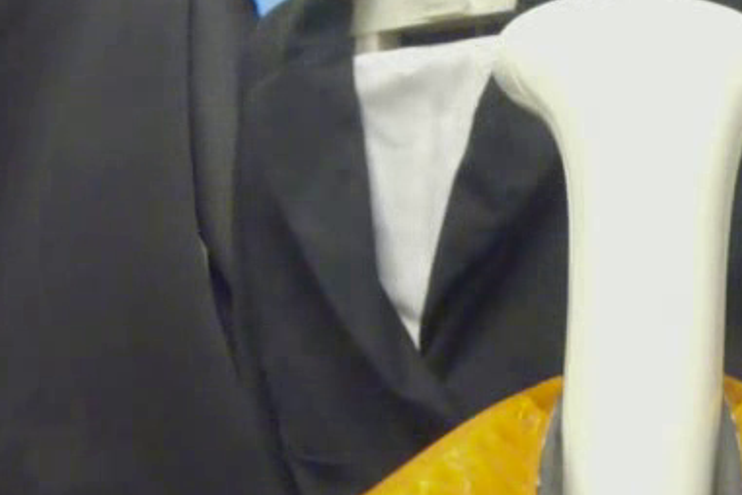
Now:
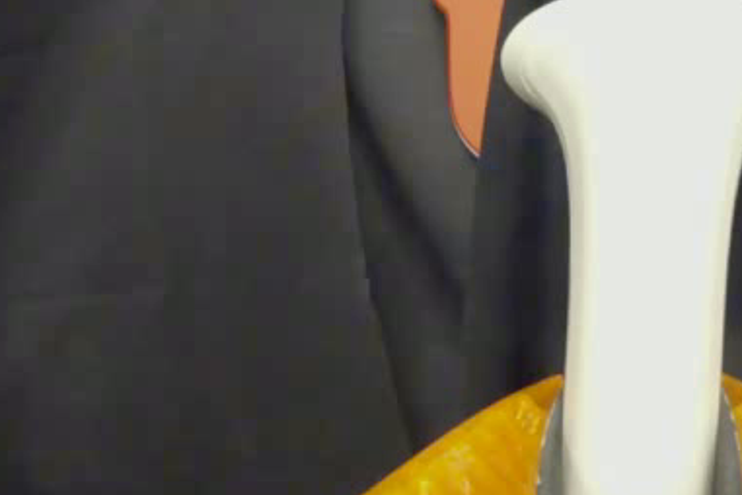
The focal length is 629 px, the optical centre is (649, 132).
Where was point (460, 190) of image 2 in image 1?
[300, 333]
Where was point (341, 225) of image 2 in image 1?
[226, 377]
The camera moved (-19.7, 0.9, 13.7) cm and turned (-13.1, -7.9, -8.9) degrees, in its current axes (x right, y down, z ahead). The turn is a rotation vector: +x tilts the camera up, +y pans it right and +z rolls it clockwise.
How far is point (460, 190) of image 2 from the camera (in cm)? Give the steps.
In image 1: (300, 333)
Lens distortion: too large to triangulate
Estimated depth ~ 81.0 cm
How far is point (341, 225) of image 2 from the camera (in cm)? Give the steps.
In image 1: (226, 377)
Lens distortion: too large to triangulate
Estimated depth ~ 85.7 cm
